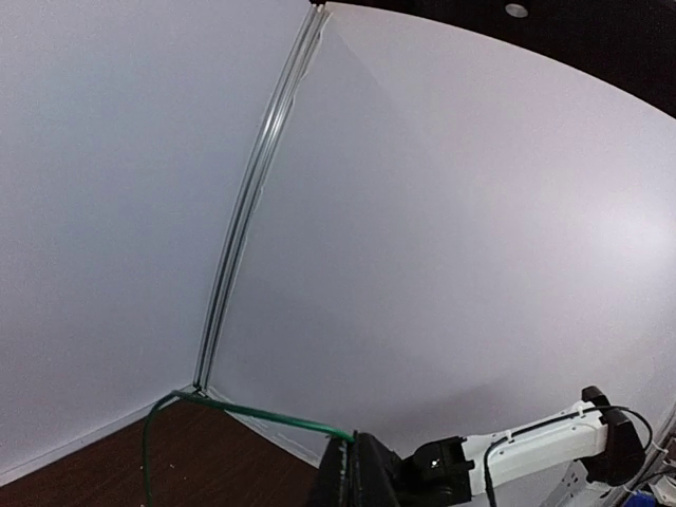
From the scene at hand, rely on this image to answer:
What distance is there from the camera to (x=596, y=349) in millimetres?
536

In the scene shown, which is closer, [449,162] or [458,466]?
[458,466]

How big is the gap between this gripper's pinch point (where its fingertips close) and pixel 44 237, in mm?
489

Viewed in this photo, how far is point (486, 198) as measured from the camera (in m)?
0.591

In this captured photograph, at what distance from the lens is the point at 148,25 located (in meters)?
0.364

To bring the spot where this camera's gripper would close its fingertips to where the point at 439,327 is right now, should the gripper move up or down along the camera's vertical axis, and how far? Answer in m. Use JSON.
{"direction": "down", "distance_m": 0.065}

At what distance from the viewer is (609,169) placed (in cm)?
50.6

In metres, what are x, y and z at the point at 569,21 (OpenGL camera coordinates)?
(1.375, 1.494, -1.543)

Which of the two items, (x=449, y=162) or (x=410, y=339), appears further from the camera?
(x=410, y=339)

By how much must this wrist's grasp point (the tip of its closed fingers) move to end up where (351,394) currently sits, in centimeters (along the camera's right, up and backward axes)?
(0.7, -21.7, -61.0)

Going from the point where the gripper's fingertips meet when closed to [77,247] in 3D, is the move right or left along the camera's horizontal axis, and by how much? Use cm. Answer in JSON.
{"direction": "left", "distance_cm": 39.0}

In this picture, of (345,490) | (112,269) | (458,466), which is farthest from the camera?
(112,269)

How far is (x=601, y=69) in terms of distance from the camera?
154.5 centimetres

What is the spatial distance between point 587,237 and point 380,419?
537 mm

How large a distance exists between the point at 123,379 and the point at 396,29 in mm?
888

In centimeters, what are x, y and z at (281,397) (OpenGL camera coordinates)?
(-14.9, -30.3, -76.0)

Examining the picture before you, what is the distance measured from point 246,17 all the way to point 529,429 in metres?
0.766

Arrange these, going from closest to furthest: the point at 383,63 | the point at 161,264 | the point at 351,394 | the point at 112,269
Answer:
1. the point at 112,269
2. the point at 161,264
3. the point at 383,63
4. the point at 351,394

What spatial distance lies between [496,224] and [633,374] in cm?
41.0

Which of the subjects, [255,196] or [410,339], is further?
[255,196]

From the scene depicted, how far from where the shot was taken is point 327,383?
71.9 centimetres

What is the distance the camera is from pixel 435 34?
0.591m

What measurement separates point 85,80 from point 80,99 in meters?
0.025

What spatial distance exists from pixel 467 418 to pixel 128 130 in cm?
76.9

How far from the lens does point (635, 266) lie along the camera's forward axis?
50.2cm

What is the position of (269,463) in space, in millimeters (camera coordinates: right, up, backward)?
(-159, -410, -643)

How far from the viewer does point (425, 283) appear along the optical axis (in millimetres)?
639
